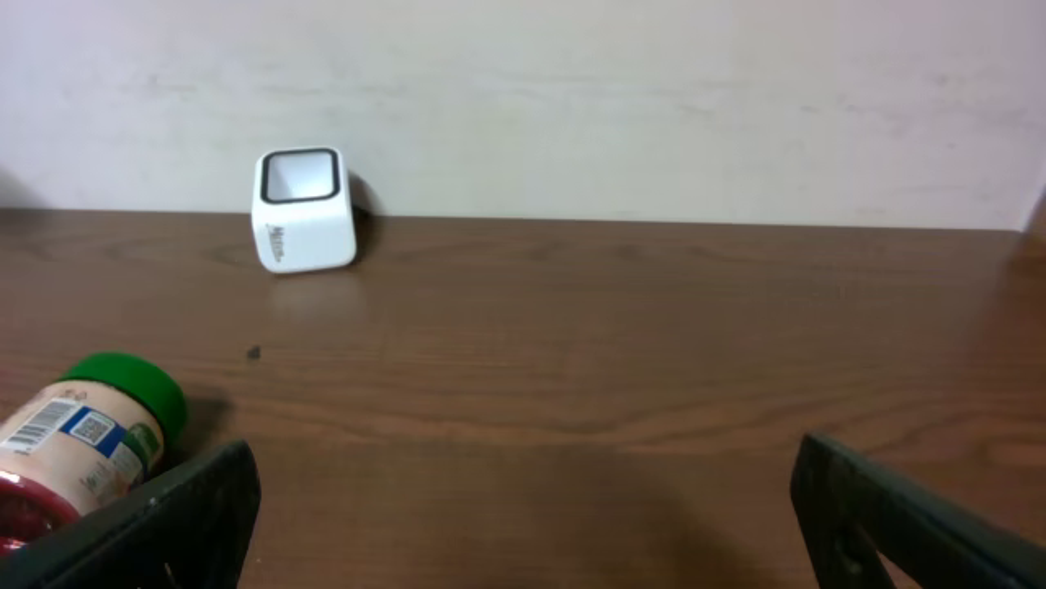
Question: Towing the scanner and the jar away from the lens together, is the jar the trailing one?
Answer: yes

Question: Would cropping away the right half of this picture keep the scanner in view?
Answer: yes

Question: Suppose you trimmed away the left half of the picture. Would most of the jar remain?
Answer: no

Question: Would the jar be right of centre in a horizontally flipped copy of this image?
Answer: yes

